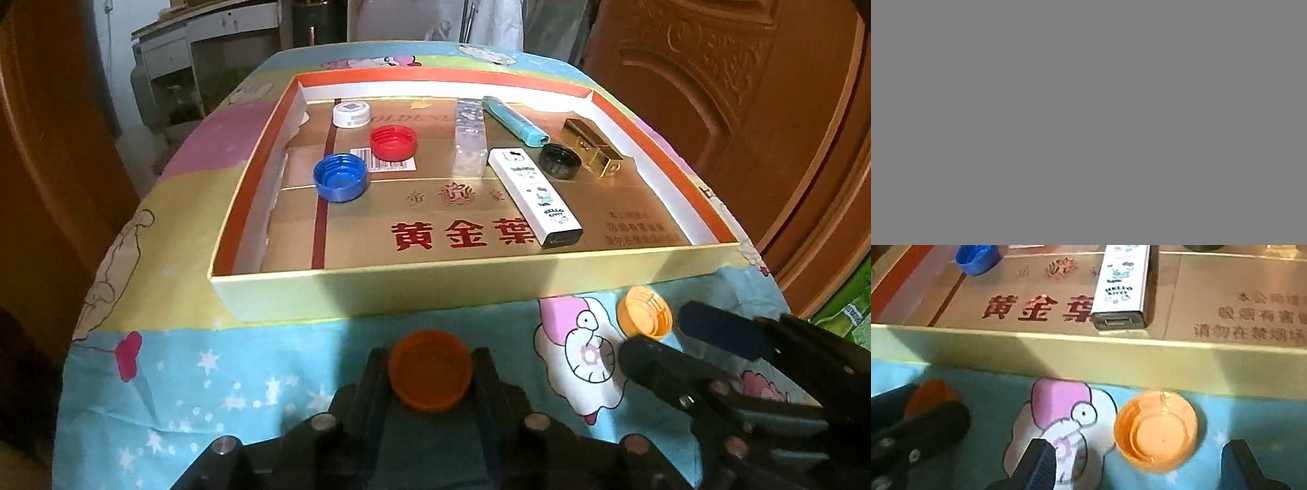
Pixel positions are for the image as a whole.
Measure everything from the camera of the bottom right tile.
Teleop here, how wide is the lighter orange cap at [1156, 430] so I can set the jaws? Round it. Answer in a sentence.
In reality, the lighter orange cap at [1156, 430] is 3 centimeters wide.

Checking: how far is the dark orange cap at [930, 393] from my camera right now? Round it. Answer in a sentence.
The range from the camera to the dark orange cap at [930, 393] is 15 centimeters.

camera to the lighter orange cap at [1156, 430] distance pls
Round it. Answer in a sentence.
The lighter orange cap at [1156, 430] is at a depth of 14 centimeters.

